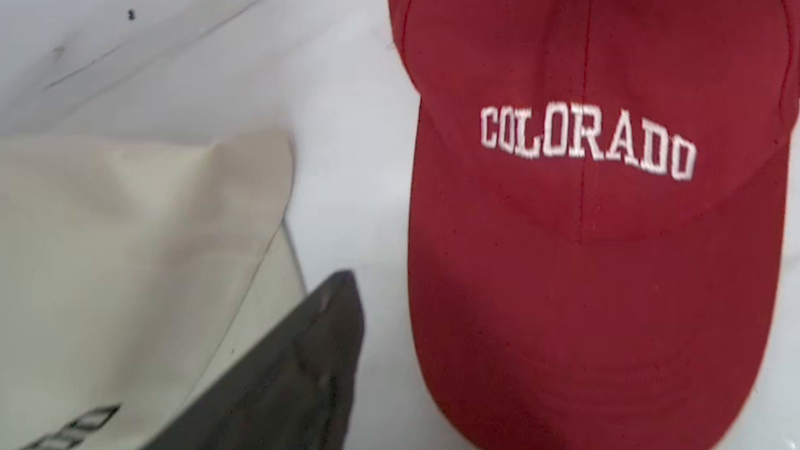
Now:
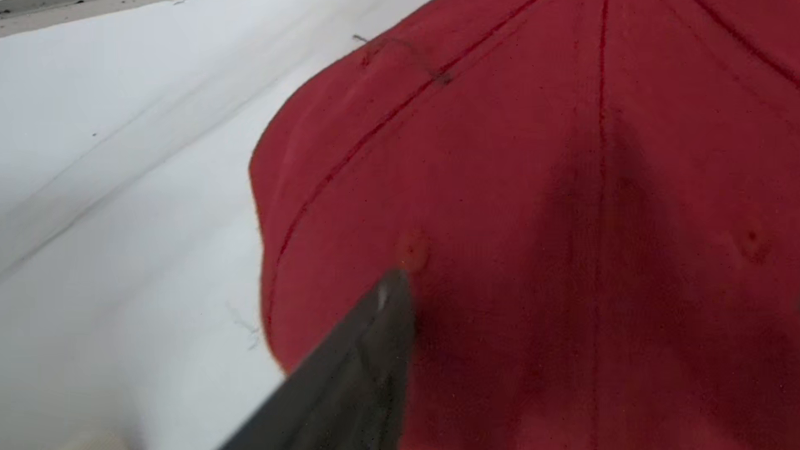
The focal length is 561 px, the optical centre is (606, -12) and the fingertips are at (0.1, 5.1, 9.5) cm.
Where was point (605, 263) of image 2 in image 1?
out of view
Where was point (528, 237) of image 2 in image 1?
out of view
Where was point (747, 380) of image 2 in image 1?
[665, 36]
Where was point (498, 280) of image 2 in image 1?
out of view
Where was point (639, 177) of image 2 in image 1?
out of view
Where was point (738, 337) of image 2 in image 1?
[665, 19]
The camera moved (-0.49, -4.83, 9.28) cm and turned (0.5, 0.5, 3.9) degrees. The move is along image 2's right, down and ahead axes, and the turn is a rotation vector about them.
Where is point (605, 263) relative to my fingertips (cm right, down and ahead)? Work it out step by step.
Same point in image 1: out of view, so can't triangulate
Depth ≈ 9.8 cm
Right of the camera ≈ 0.0 cm
Down from the camera ≈ 4.5 cm
From the fingertips = (right, down, depth) − fingertips = (0.0, 4.5, 9.8) − (0.1, 5.1, 9.5) = (-0.1, -0.6, 0.3) cm
Between the fingers? yes
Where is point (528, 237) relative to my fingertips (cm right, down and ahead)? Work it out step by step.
Same point in image 1: out of view, so can't triangulate
Depth ≈ 9.8 cm
Right of the camera ≈ -1.4 cm
Down from the camera ≈ 4.1 cm
From the fingertips = (right, down, depth) − fingertips = (-1.4, 4.1, 9.8) − (0.1, 5.1, 9.5) = (-1.5, -1.0, 0.3) cm
Between the fingers? maybe
